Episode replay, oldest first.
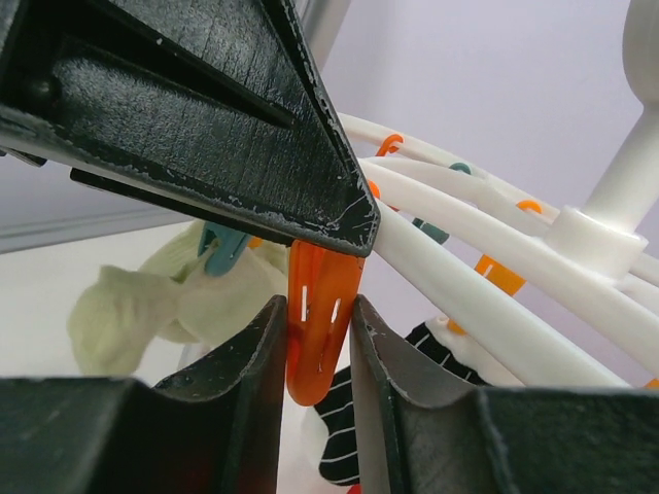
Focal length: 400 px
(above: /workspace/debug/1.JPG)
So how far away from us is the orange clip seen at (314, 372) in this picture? About 13.9 centimetres.
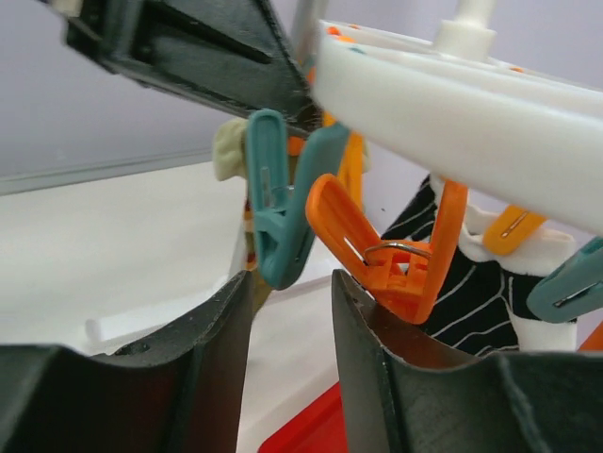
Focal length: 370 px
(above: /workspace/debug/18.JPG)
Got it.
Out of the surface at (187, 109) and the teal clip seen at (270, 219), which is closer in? I'd say the teal clip seen at (270, 219).
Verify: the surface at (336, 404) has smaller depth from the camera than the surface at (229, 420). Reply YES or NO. NO.
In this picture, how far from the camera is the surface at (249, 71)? Looks like 14.8 centimetres.
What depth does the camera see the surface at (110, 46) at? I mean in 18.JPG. Its depth is about 12.5 centimetres.
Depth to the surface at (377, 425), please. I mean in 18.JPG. I'd estimate 6.9 centimetres.
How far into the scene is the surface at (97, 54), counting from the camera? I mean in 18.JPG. About 13.2 centimetres from the camera.
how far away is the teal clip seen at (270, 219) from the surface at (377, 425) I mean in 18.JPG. About 8.6 centimetres, straight-line.
